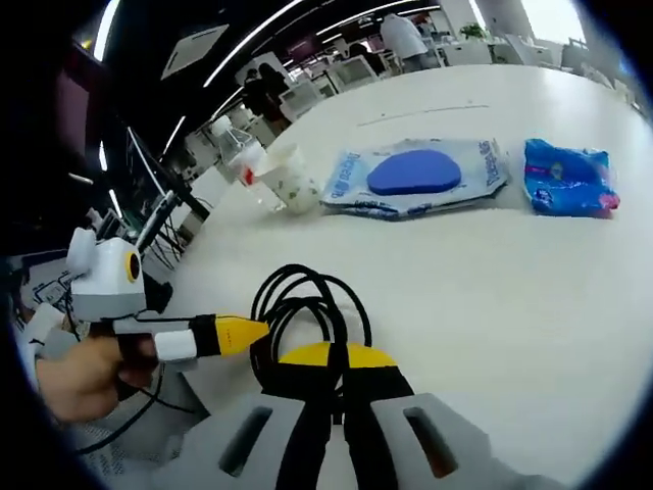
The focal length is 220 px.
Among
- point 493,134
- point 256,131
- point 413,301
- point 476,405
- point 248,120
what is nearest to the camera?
point 476,405

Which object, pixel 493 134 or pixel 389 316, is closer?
pixel 389 316

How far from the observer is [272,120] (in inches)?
115.74

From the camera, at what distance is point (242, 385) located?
168 millimetres

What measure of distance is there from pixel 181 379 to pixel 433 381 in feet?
1.112

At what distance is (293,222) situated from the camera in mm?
296

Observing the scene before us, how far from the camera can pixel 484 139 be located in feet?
0.704

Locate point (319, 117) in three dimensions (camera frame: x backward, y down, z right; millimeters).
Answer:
(-672, -472, -60)

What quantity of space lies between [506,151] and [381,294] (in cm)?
23.4

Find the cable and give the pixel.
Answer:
(303,312)

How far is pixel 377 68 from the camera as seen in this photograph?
1759 mm

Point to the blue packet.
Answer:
[566,176]

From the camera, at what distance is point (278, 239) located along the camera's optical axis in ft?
0.950

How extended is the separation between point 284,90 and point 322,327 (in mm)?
3351

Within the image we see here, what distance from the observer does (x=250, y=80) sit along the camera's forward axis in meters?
2.290

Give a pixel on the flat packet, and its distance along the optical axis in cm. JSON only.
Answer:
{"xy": [418, 176], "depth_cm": 21.2}

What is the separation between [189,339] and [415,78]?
0.910m

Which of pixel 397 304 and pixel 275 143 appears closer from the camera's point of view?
pixel 397 304

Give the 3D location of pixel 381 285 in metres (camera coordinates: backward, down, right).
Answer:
(-0.172, 0.029, 0.036)

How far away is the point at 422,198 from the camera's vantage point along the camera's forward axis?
19.8cm
